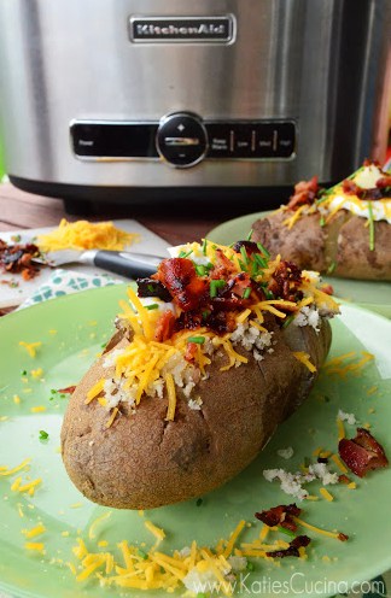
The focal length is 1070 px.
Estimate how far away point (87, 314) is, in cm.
49.3
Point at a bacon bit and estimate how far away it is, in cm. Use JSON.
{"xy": [184, 282], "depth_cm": 39.5}
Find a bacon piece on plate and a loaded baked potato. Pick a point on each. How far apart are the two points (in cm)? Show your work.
Bacon piece on plate: at (280, 516), depth ≈ 35.9 cm
Loaded baked potato: at (194, 376), depth ≈ 37.9 cm
Gap across the image ≈ 5.4 cm
Depth gap = 37.9 − 35.9 = 2.0 cm
Straight-line distance = √(gap across the image² + depth gap²) = √(5.4² + 2.0²) = 5.8 cm
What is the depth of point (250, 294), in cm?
40.4
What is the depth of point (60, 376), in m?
0.445
